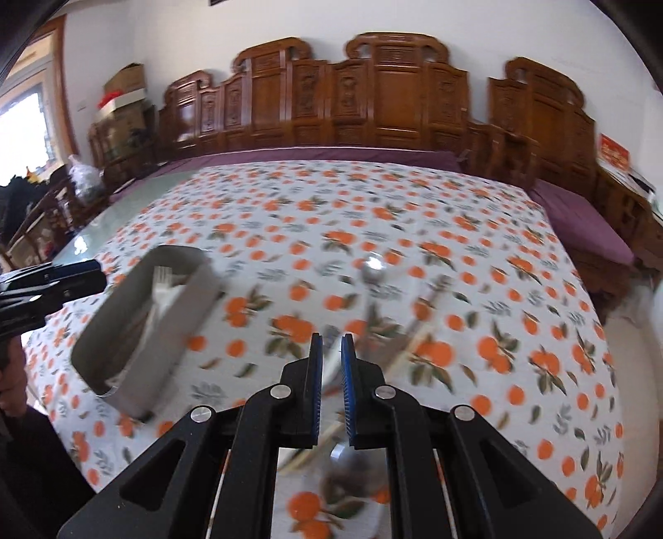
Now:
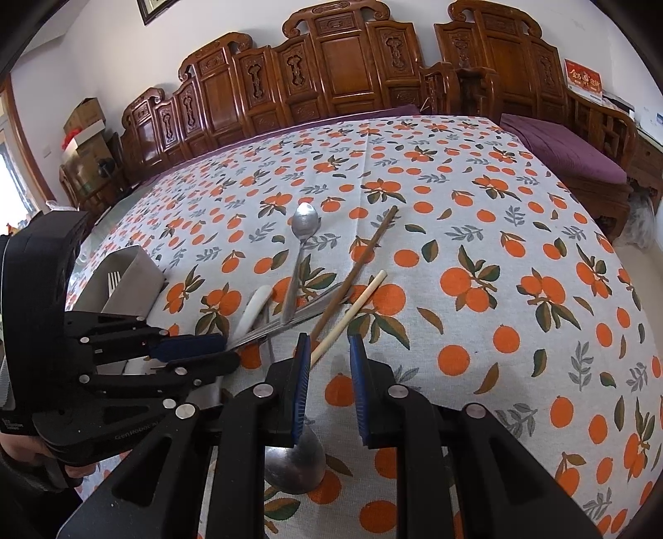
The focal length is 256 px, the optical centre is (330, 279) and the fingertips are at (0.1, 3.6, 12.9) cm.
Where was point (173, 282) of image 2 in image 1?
[231, 294]
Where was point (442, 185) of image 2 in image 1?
[483, 259]
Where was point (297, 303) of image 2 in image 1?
[369, 346]
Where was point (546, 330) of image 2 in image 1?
[543, 393]
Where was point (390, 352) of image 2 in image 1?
[440, 395]
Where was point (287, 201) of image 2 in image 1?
[351, 241]
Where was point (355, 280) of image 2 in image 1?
[417, 334]
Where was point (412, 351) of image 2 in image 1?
[454, 396]
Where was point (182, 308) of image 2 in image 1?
[246, 324]
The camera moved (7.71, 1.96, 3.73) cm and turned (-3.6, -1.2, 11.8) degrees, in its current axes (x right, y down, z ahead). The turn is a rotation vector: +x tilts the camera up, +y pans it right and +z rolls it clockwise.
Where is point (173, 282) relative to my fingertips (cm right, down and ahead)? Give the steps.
In image 1: (231, 294)
Lens distortion: too large to triangulate
Depth ≈ 26.3 cm
Right of the camera ≈ -18.7 cm
Down from the camera ≈ 0.3 cm
Offset = (right, down, depth) - fingertips = (-18.7, 0.3, 26.3) - (0.1, 3.6, 12.9) = (-18.8, -3.3, 13.4) cm
Would the fingertips close on that exact spot? no
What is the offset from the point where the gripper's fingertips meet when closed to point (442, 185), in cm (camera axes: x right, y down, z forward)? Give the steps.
In image 1: (483, 259)
Lens distortion: too large to triangulate
Depth ≈ 26.6 cm
Right of the camera ≈ 13.3 cm
Down from the camera ≈ -11.1 cm
Offset = (right, down, depth) - fingertips = (13.3, -11.1, 26.6) - (0.1, 3.6, 12.9) = (13.2, -14.7, 13.7) cm
Would the fingertips close on that exact spot? no
